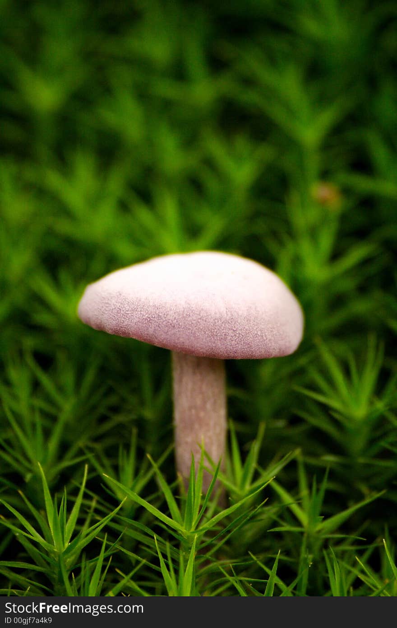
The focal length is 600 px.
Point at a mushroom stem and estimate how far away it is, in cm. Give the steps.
Pixel: (199, 411)
Endpoints: (196, 356), (205, 490)
Size in pixels = √((205 - 196)² + (490 - 356)²) = 134 px
Actual size ≈ 2.2 cm
Distance from the camera = focal length × actual size / size in pixels = 600 × 2.2 / 134 = 9.9 cm
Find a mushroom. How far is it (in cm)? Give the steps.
Pixel: (199, 330)
Endpoints: (155, 259), (223, 460)
Size in pixels = √((223 - 155)² + (460 - 259)²) = 212 px
Actual size ≈ 3.1 cm
Distance from the camera = focal length × actual size / size in pixels = 600 × 3.1 / 212 = 8.8 cm
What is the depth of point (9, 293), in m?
0.118
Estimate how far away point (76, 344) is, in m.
0.113
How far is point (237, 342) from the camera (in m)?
0.085
